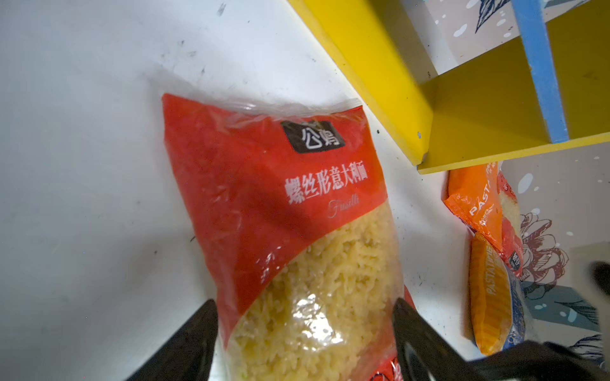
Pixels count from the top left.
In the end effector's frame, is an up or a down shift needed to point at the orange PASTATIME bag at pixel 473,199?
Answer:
Down.
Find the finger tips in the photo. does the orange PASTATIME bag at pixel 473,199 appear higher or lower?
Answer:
Higher.
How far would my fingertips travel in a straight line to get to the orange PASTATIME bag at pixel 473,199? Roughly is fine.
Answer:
approx 40 cm
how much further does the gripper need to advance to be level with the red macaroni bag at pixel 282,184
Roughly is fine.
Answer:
Approximately 4 cm.
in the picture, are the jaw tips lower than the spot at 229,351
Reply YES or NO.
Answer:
NO.
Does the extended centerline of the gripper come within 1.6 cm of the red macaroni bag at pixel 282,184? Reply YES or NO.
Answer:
NO
